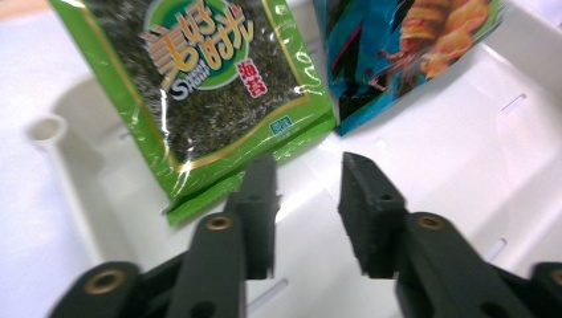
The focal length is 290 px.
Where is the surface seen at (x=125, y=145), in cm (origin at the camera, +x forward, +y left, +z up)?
(16.7, 9.1, 0.8)

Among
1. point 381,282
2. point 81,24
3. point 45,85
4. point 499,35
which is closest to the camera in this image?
point 81,24

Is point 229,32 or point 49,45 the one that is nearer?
point 229,32

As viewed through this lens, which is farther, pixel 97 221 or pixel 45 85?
pixel 45 85

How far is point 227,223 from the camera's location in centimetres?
7.1

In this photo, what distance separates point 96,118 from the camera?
0.16 metres

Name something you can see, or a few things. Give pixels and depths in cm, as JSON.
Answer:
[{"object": "white plastic tray", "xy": [464, 164], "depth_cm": 18.7}, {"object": "blue crisp bag", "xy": [404, 45], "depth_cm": 15.6}, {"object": "green seaweed snack packet", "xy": [199, 85], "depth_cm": 14.7}]

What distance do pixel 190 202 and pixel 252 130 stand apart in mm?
49

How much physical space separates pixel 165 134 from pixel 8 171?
0.307ft

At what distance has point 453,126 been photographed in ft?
0.66

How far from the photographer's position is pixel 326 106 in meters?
0.17

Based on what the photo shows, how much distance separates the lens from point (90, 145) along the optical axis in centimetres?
16.0

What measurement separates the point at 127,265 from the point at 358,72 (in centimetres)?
15.0

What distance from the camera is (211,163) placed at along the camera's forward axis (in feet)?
0.48

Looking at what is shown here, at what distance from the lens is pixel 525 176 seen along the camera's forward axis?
0.19 m

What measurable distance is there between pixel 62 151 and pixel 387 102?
17.4cm

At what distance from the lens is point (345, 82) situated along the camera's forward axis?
0.583 feet

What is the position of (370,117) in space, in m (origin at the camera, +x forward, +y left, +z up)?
(0.179, -0.056, 0.026)
